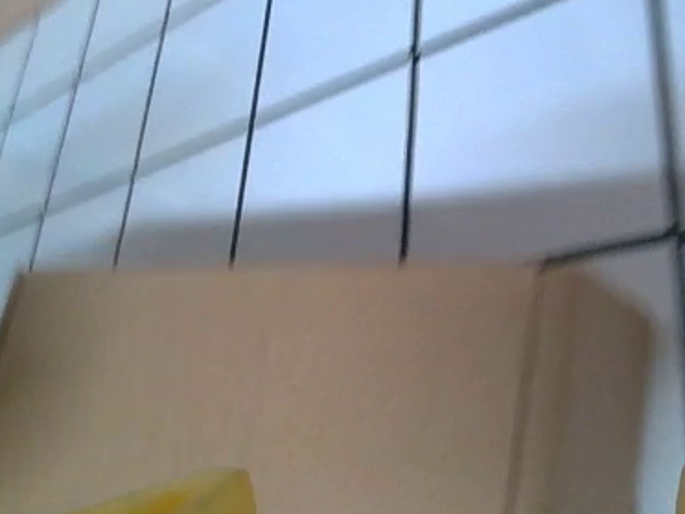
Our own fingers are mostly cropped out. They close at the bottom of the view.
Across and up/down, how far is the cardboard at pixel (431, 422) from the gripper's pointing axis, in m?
0.006 m to the left / 0.043 m down.

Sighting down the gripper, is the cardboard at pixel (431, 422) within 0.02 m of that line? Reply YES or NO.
NO.

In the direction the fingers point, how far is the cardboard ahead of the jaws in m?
0.065 m.

